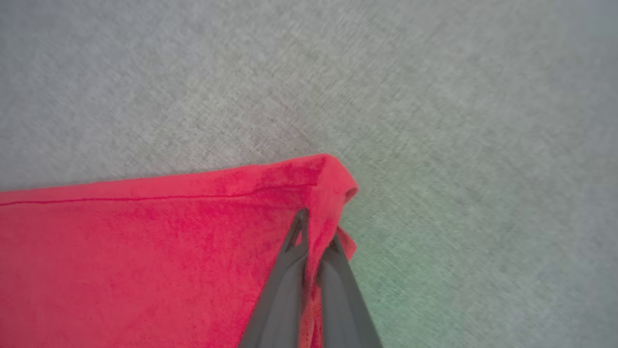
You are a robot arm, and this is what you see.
Give the 3D distance separating the garment near (145, 252) and point (512, 313). Answer in a sentence.
Between the garment near (145, 252) and point (512, 313), the distance is 18.2 cm.
i need the depth for point (512, 313)
Answer in a sentence.
The estimated depth of point (512, 313) from the camera is 11.8 cm.
The garment near (145, 252) — depth? Answer in a sentence.
The garment near (145, 252) sits 10.8 cm from the camera.
